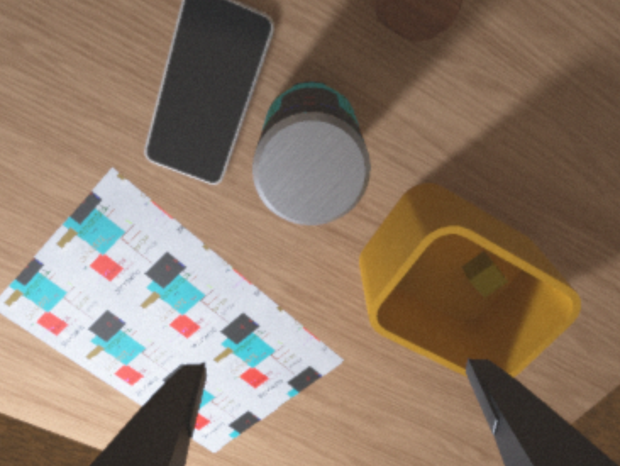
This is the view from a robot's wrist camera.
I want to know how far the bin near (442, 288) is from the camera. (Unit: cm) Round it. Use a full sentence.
The estimated depth of the bin near (442, 288) from the camera is 47 centimeters.
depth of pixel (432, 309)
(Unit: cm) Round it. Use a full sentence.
Along the camera's viewing axis, pixel (432, 309) is 48 centimeters out.
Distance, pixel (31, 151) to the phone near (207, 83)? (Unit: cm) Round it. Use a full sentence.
The phone near (207, 83) lies at a distance from pixel (31, 151) of about 17 centimeters.
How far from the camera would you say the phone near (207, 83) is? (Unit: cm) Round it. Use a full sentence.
The picture puts the phone near (207, 83) at a depth of 38 centimeters.
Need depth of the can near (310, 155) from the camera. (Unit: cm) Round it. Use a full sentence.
Looking through the camera, the can near (310, 155) is about 30 centimeters away.
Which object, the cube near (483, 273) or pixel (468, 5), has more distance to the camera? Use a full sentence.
Comparing how far the cube near (483, 273) and pixel (468, 5) are from the camera, the farther is the cube near (483, 273).
